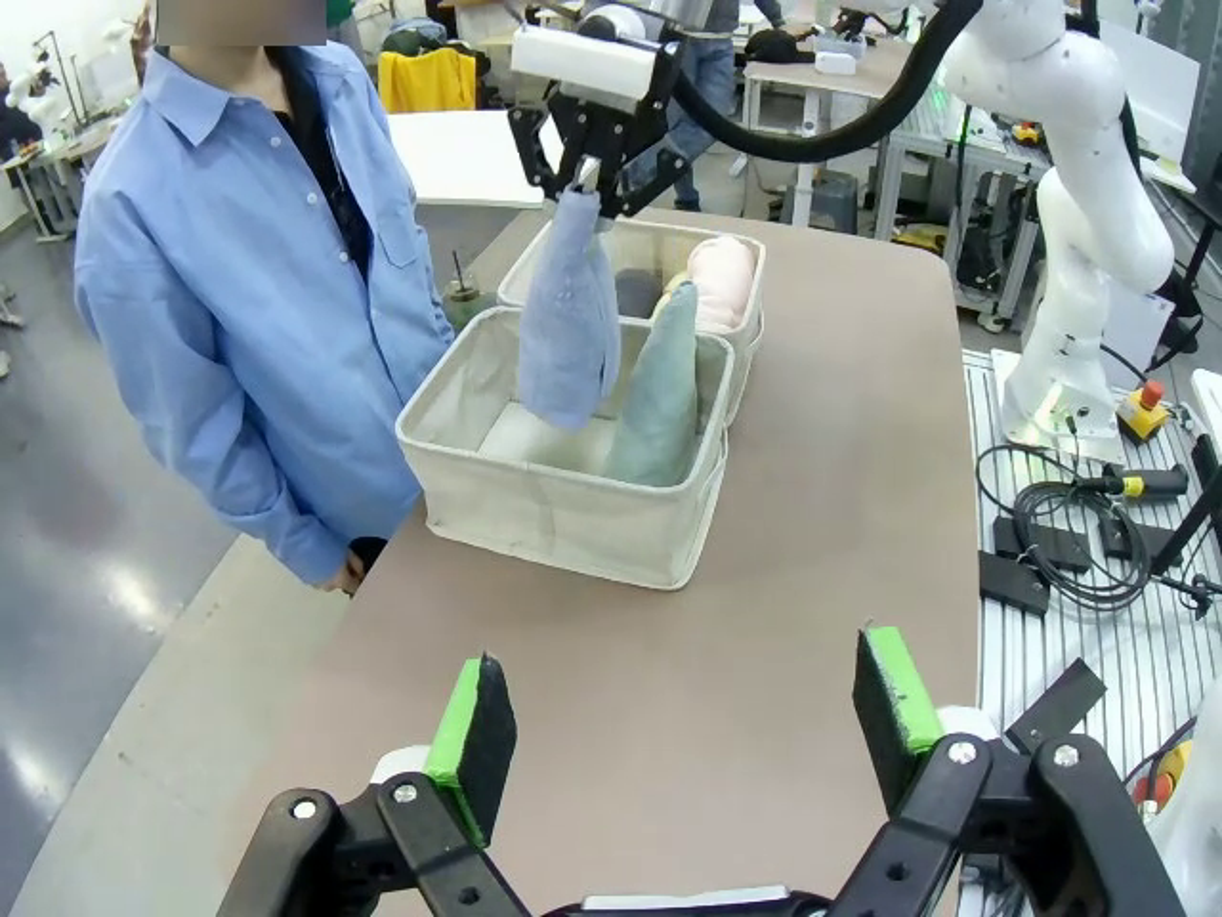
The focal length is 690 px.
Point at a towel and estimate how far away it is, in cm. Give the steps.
Position in the image: (569, 316)
Edge pixels: (524, 309), (615, 309)
Apparent size = 615 - 524 = 91 px
True size ≈ 6.8 cm
Depth = focal length * true size / apparent size = 690 * 6.8 / 91 = 51.6 cm
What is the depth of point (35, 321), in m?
2.98
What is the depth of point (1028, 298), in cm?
227.5
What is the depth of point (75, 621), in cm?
163.1
